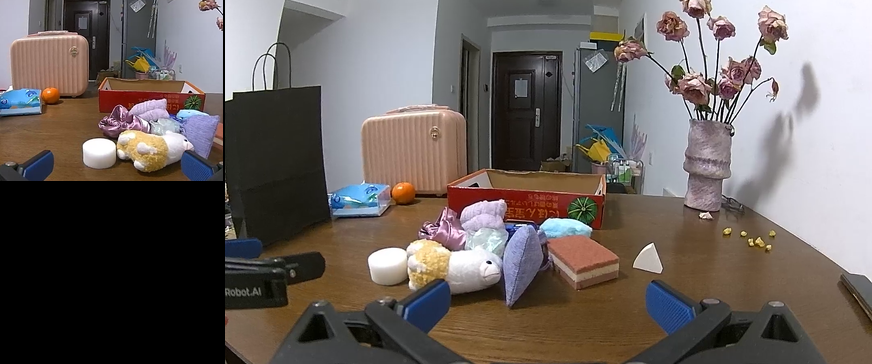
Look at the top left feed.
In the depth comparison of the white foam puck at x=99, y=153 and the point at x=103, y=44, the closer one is the white foam puck at x=99, y=153.
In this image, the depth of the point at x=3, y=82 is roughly 2887 millimetres.
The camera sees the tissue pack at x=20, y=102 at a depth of 556 millimetres.
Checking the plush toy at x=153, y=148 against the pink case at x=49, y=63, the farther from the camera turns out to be the pink case.
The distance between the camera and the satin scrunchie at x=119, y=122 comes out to 442 millimetres.
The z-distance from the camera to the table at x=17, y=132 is 456 millimetres.
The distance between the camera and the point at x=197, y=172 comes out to 111 millimetres.
